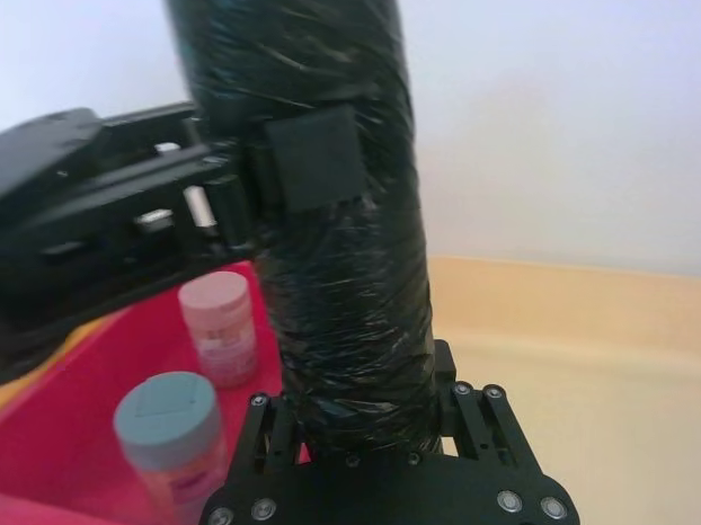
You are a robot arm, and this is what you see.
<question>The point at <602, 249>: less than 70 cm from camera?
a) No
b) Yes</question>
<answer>b</answer>
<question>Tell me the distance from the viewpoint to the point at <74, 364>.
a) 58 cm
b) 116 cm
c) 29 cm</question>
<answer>c</answer>
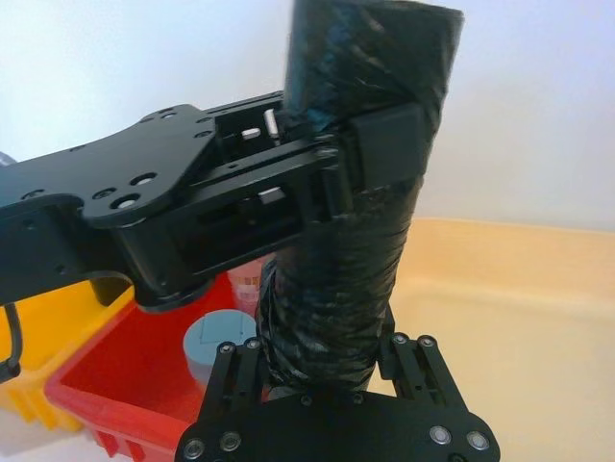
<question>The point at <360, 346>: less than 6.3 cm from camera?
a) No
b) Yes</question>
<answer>a</answer>
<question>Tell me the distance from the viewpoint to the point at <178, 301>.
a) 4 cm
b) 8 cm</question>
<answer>b</answer>
